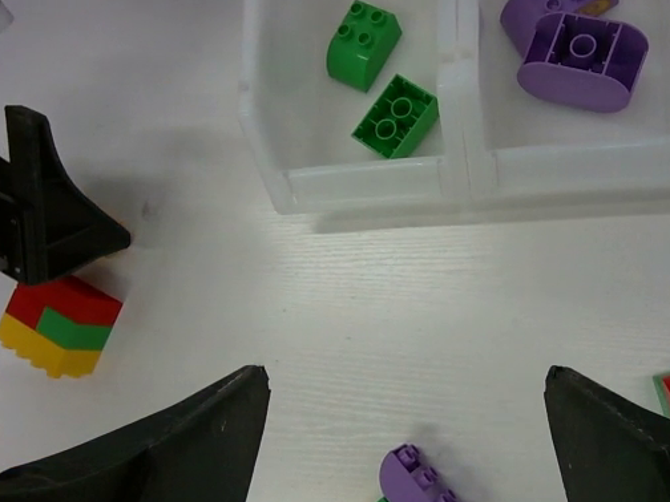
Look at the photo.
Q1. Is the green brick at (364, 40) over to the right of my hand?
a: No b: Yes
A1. a

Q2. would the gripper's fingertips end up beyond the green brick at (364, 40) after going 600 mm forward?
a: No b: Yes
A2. b

